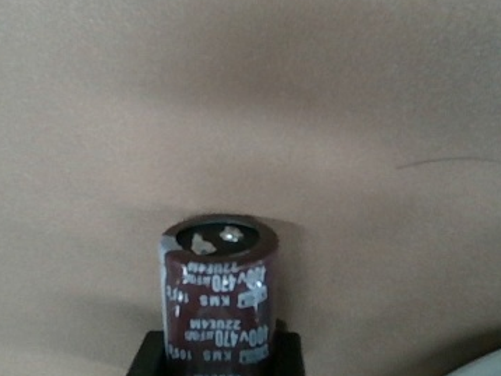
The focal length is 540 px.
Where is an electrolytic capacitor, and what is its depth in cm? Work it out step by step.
Location: (217, 336)
Endpoints: (164, 340), (272, 340)
Apparent span = 272 - 164 = 108 px
True span ~ 2.7 cm
Depth = focal length * true span / apparent span = 540 * 2.7 / 108 = 13.5 cm
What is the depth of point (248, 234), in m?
0.142
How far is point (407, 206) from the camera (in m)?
0.145
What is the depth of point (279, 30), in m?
0.133
